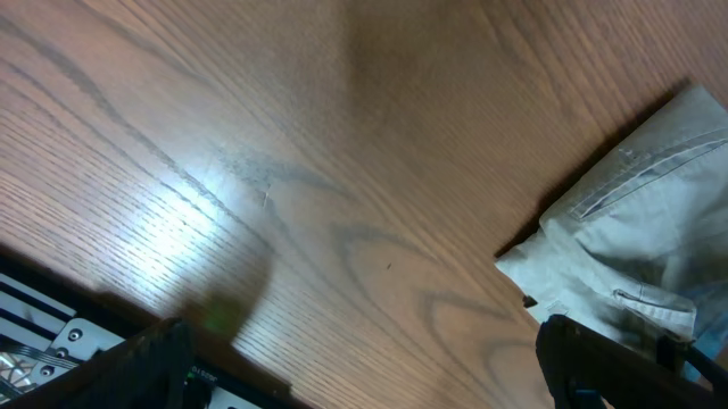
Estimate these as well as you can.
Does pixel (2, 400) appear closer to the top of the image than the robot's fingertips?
No
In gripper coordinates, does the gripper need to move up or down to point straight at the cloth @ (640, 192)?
Down
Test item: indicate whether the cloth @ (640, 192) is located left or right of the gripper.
Right
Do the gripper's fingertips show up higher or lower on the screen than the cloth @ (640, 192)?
Lower
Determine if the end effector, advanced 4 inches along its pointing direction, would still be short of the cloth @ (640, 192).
Yes
